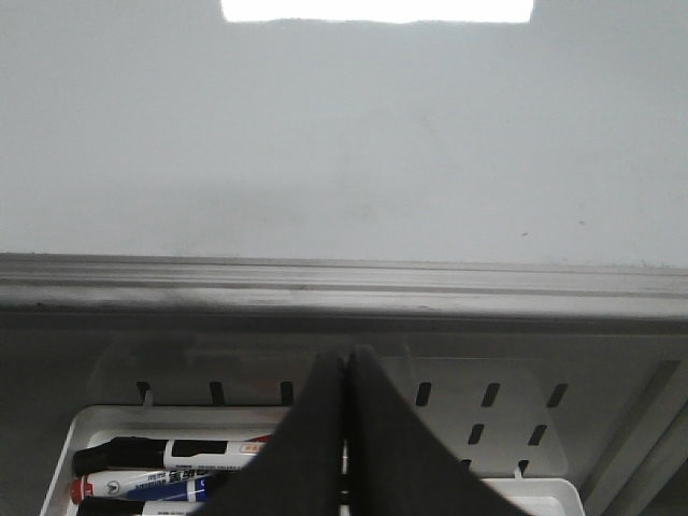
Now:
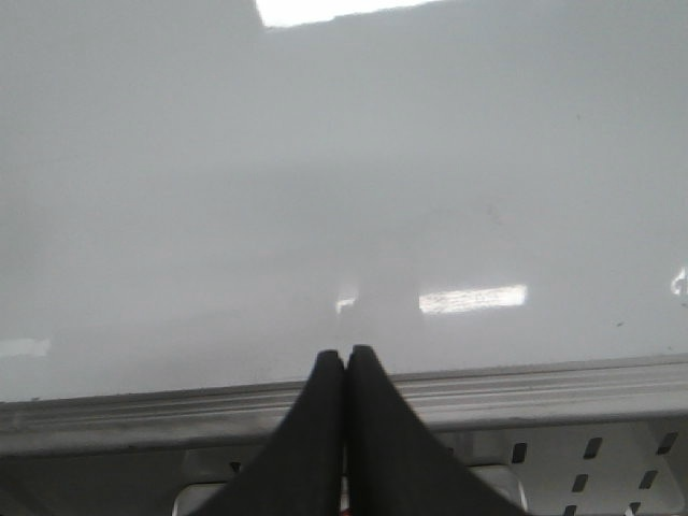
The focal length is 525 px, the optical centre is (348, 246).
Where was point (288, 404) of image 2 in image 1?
[211, 279]
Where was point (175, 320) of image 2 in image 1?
[101, 190]
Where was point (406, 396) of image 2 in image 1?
[327, 279]
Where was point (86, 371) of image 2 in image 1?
out of view
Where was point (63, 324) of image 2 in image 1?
out of view
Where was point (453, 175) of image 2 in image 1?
[393, 82]
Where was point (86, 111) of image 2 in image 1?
out of view
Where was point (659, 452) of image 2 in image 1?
[549, 404]
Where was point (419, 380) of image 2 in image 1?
[339, 267]
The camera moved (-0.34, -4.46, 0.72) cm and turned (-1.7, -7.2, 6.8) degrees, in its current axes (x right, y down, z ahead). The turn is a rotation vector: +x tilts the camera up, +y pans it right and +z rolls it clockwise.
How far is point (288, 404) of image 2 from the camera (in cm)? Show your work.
In image 1: (211, 279)
Lens distortion: small
With the camera's turn undone = (211, 279) rotated by (1.7, 7.2, -6.8) degrees = (283, 275)
Parallax in y = 275 - 404 = -129 px
Pixels from centre = 275 - 246 = 29 px
Depth = (focal length * move down - pixels from centre * move ahead) / parallax = (525 * (-4.46) - 29 * 0.72) / (-129) = (-2341.5 - 20.88) / (-129) = -2362.38 / (-129) = 18.3 cm
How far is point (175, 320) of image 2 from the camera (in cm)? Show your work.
In image 1: (101, 190)
Lens distortion: small
With the camera's turn undone = (101, 190) rotated by (1.7, 7.2, -6.8) degrees = (171, 202)
Parallax in y = 202 - 320 = -118 px
Pixels from centre = 202 - 246 = -44 px
Depth = (focal length * move down - pixels from centre * move ahead) / parallax = (525 * (-4.46) - (-44) * 0.72) / (-118) = (-2341.5 - (-31.68)) / (-118) = -2309.82 / (-118) = 19.6 cm
